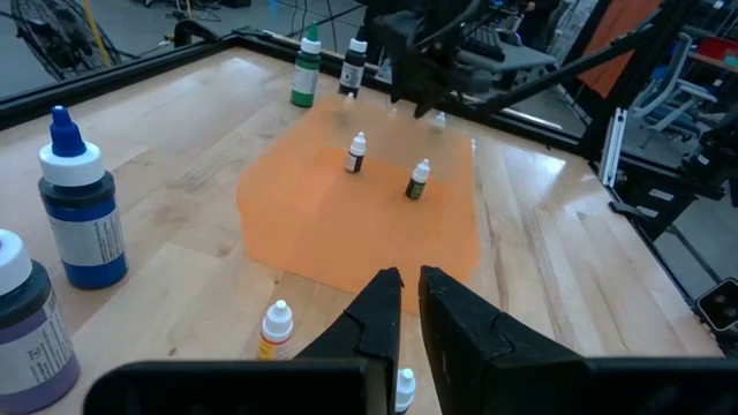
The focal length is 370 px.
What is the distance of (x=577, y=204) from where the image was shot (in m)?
0.556

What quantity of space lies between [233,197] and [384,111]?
37.0 centimetres

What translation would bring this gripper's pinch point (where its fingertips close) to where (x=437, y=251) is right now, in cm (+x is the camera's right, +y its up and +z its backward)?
(5.5, -2.1, -26.5)

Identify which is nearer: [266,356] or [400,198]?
[266,356]

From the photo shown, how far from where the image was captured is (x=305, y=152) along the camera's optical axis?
1.525ft

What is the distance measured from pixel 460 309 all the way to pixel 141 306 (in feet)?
0.806

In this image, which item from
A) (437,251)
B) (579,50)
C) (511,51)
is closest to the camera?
(437,251)

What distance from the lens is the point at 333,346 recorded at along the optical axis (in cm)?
6.1

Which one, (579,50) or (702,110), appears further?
(579,50)

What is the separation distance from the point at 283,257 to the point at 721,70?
15.356 ft

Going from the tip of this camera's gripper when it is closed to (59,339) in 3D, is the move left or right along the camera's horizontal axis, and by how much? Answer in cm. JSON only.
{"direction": "left", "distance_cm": 16.5}

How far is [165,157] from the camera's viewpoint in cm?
38.2

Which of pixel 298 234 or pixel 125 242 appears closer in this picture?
pixel 125 242

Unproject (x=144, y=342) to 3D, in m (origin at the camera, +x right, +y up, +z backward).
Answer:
(-0.140, -0.081, -0.227)

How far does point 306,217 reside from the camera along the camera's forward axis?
0.364 meters

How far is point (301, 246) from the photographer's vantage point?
33.1 cm

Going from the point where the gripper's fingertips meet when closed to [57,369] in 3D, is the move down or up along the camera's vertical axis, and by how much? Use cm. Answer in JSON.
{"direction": "down", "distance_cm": 6.1}

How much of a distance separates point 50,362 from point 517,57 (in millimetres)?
1214

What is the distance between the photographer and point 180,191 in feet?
1.136

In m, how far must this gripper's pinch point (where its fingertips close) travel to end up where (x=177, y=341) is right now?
0.192

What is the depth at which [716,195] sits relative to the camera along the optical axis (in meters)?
0.732

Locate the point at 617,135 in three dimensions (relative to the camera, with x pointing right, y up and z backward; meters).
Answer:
(0.446, 0.138, -0.673)

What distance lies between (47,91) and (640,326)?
65.1 cm

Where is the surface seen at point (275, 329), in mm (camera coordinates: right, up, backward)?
(-58, -70, -221)

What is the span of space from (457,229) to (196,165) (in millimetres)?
287

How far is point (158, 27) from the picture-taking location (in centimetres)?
329.4

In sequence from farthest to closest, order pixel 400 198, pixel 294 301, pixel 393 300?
pixel 400 198 → pixel 294 301 → pixel 393 300
